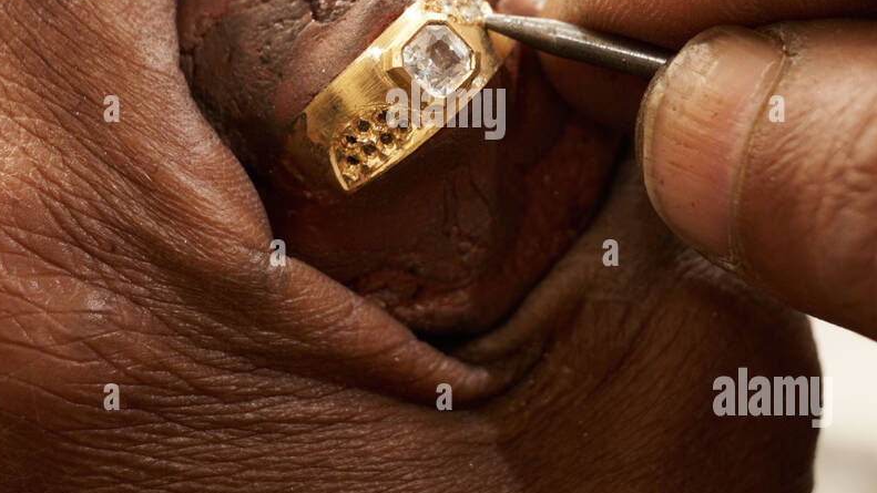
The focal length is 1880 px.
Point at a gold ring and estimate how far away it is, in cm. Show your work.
Pixel: (398, 89)
Edges: (306, 178), (488, 6)
Size in pixels = sqrt((488 - 306)^2 + (178 - 6)^2) = 250 px
True size ≈ 2.1 cm
Distance = focal length * true size / size in pixels = 1880 * 2.1 / 250 = 15.8 cm
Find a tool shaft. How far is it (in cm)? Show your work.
Pixel: (580, 43)
Edges: (485, 20), (665, 63)
Size in pixels = sqrt((665 - 485)^2 + (63 - 20)^2) = 185 px
True size ≈ 1.6 cm
Distance = focal length * true size / size in pixels = 1880 * 1.6 / 185 = 16.3 cm
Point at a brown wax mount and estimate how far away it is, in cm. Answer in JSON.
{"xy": [316, 33], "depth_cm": 15.9}
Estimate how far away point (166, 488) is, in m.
0.159
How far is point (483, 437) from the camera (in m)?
0.169
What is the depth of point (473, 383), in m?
0.168
